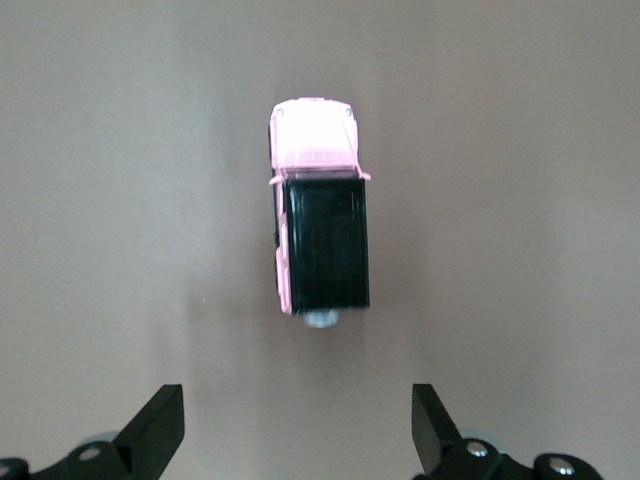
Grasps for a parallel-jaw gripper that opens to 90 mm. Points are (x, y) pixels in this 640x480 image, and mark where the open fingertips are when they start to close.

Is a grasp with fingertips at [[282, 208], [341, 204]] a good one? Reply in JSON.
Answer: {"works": false, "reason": "too_narrow"}

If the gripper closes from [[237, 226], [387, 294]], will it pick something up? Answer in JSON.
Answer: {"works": true}

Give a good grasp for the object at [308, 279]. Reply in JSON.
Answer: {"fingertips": [[249, 208], [372, 204]]}

